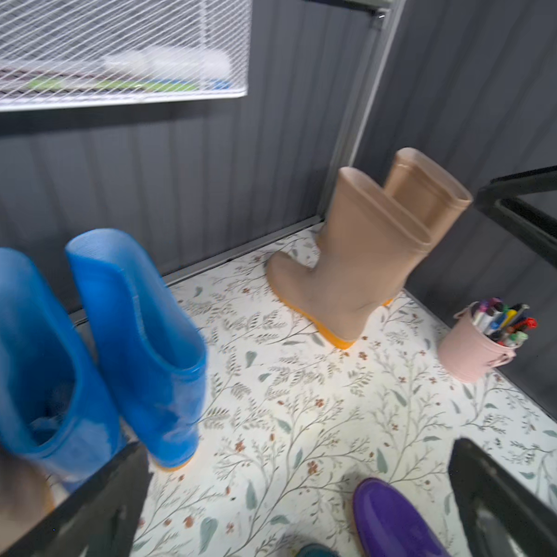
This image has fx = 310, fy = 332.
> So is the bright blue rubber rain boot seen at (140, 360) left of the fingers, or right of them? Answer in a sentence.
In this image, the bright blue rubber rain boot seen at (140, 360) sits on the gripper's left.
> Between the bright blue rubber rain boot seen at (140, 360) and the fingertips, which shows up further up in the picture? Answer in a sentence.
The bright blue rubber rain boot seen at (140, 360) is further up in the picture.
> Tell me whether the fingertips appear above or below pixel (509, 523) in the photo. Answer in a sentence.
The fingertips appear above pixel (509, 523) in the photo.
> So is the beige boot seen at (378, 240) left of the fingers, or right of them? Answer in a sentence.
In this image, the beige boot seen at (378, 240) sits on the gripper's right.
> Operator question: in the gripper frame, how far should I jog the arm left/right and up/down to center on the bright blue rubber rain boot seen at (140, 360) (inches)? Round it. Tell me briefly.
You'd move 5 in to the left and 3 in down.
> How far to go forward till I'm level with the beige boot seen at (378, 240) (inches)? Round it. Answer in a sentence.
Along the tool axis, the beige boot seen at (378, 240) sits beyond the tool tip by 13 in.
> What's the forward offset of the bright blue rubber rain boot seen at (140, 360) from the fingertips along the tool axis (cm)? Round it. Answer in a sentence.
Along the tool axis, the bright blue rubber rain boot seen at (140, 360) sits beyond the tool tip by 12 cm.
